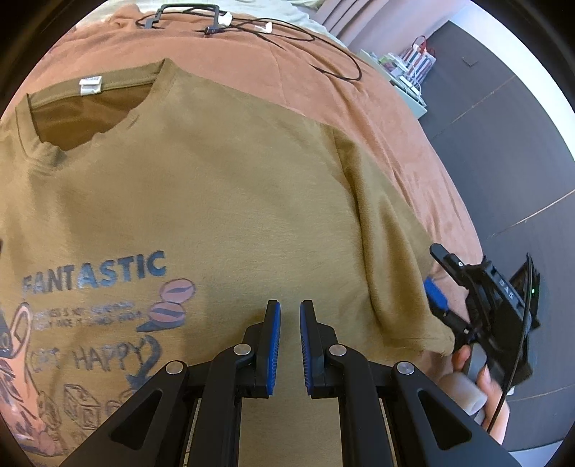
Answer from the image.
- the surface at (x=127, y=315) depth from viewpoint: 9.0 cm
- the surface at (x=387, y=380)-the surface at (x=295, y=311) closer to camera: The surface at (x=387, y=380)
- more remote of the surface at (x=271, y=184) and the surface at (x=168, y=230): The surface at (x=271, y=184)
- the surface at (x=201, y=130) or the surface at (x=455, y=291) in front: The surface at (x=201, y=130)
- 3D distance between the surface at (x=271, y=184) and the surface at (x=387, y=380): 14.7 cm
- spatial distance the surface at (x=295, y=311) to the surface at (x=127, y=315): 10.2 cm
